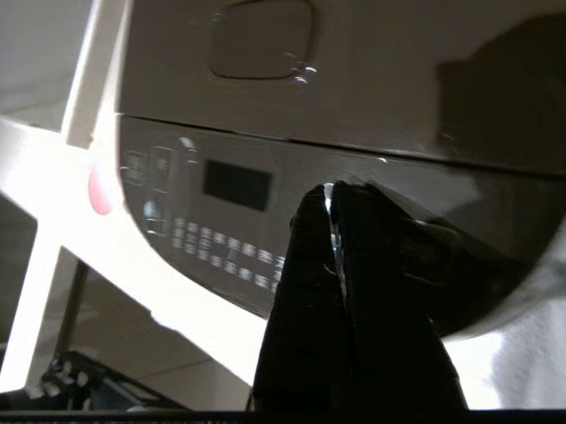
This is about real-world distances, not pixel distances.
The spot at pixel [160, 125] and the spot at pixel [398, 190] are 14.0 cm apart.
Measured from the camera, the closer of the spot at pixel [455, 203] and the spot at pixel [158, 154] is the spot at pixel [455, 203].
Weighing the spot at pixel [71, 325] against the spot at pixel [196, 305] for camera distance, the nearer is the spot at pixel [196, 305].
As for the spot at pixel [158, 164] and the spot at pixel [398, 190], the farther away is the spot at pixel [158, 164].
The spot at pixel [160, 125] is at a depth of 20.9 cm.
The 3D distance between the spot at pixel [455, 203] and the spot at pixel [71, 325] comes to 83.2 cm.
